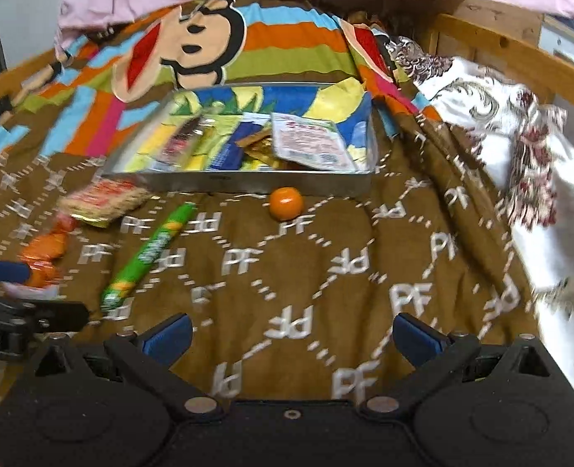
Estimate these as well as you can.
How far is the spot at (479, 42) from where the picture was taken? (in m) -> 0.442
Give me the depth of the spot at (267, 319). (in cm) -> 22.8
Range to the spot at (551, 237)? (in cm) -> 21.1
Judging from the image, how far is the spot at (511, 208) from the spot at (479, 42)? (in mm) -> 438
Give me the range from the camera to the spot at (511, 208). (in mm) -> 246
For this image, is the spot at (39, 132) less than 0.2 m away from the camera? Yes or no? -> No
